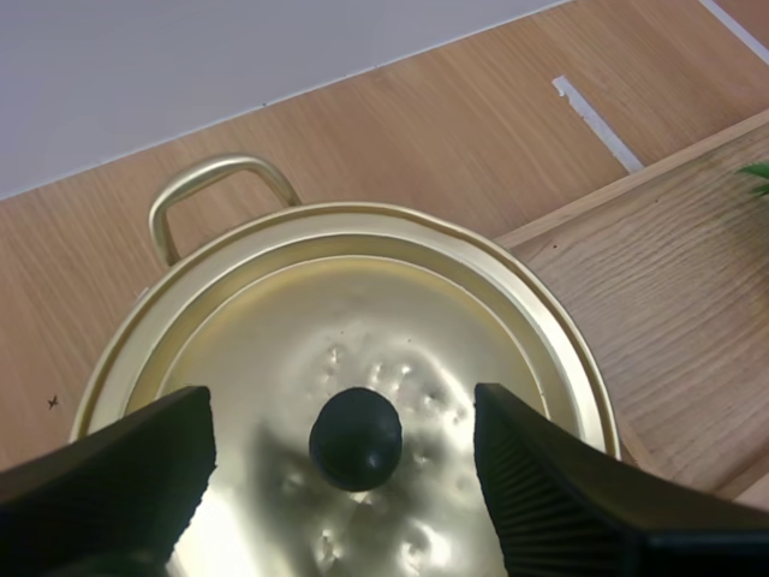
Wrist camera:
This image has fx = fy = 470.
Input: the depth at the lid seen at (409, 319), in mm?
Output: About 164 millimeters.
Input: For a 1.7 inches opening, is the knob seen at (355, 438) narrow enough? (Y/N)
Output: Y.
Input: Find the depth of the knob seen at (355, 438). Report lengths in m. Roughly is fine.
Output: About 0.12 meters.
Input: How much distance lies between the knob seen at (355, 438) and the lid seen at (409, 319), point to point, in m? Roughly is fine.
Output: About 0.05 meters.
